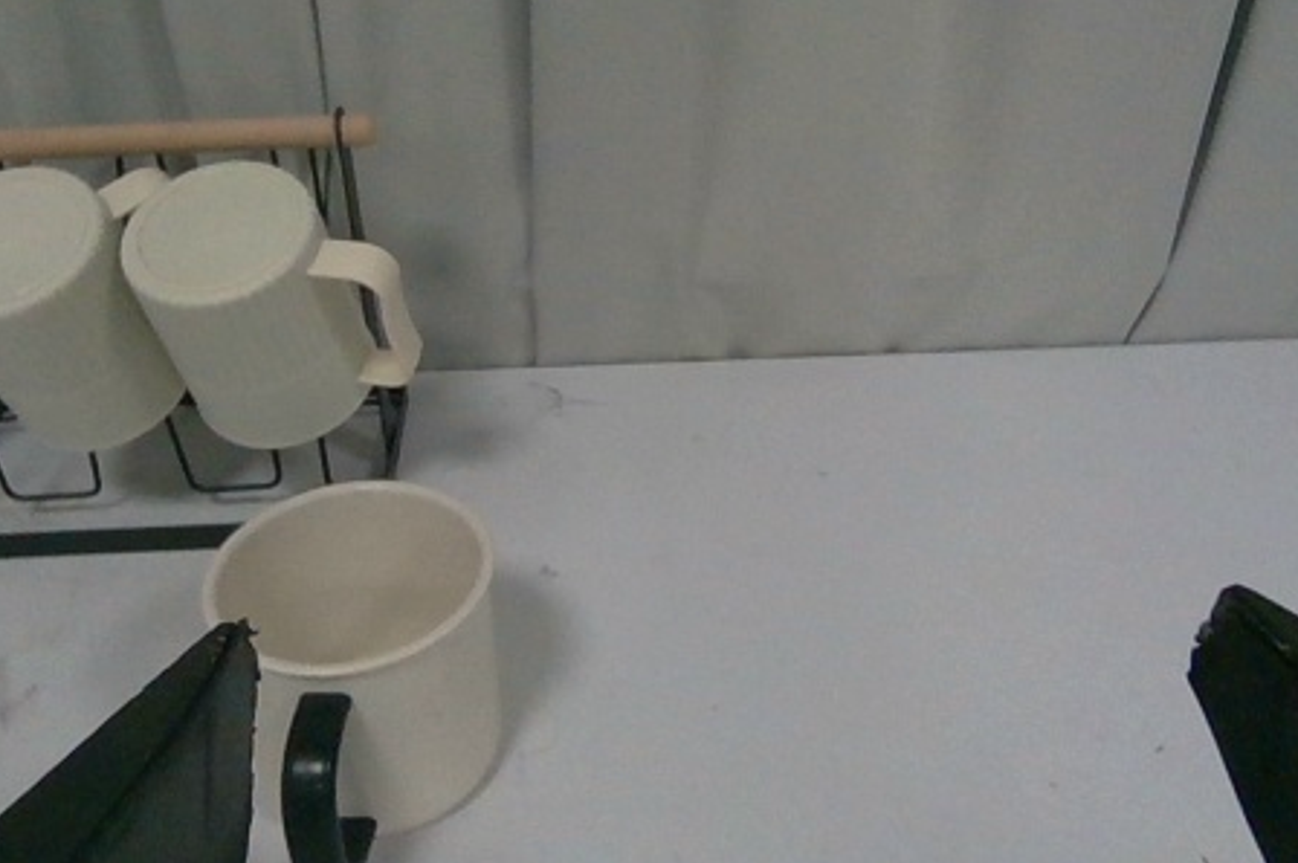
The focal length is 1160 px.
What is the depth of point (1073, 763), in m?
0.407
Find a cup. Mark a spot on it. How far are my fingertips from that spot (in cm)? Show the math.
Where the fingertips would meet: pixel (677, 629), depth ≈ 10.0 cm
Cup: pixel (357, 580), depth ≈ 44.2 cm
Forward = object depth − fingertip depth = 44.2 − 10.0 = 34.2 cm
Right of the fingertips ≈ -9.5 cm
Down from the fingertips ≈ 5.8 cm
Distance = √(forward² + right² + down²) = √(34.2² + (-9.5)² + 5.8²) = 36.0 cm
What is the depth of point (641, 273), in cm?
61.1
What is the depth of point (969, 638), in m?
0.463
